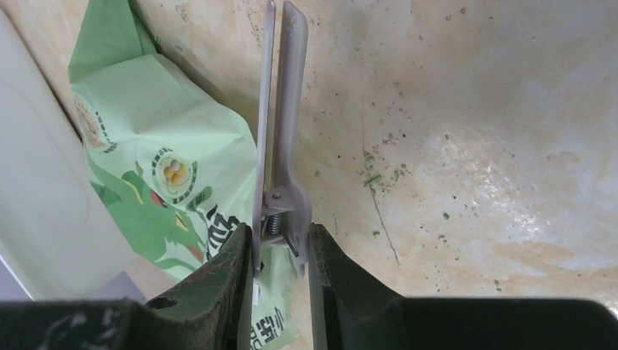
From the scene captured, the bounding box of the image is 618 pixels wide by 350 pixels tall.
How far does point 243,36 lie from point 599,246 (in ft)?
0.63

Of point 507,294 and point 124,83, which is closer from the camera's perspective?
point 507,294

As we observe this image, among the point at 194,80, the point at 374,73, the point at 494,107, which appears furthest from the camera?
the point at 194,80

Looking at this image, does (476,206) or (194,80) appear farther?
(194,80)

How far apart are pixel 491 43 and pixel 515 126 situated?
33 millimetres

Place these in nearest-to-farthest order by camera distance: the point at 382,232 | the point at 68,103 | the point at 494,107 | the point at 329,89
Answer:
the point at 494,107
the point at 329,89
the point at 382,232
the point at 68,103

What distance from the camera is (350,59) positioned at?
0.17 metres

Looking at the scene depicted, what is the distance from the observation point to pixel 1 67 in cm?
40.9

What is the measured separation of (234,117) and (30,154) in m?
0.35

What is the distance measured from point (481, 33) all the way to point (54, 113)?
49.4 centimetres

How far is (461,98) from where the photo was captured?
14.9 cm

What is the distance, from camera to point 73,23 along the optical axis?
331 millimetres

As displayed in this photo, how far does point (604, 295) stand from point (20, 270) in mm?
513

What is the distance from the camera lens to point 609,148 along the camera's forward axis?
4.98 inches

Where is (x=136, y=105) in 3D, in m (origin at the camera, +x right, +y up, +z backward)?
(-0.108, 0.043, -0.226)

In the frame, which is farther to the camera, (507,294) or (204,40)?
(204,40)

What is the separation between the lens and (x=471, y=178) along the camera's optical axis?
0.537 feet

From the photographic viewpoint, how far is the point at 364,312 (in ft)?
0.20

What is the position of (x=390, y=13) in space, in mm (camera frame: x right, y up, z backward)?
(33, 65, -150)

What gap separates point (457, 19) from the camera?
13.7cm

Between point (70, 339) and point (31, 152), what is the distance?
0.50 metres

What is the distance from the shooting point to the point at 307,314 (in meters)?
0.32

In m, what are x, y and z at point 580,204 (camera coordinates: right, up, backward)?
(0.102, -0.011, -0.141)
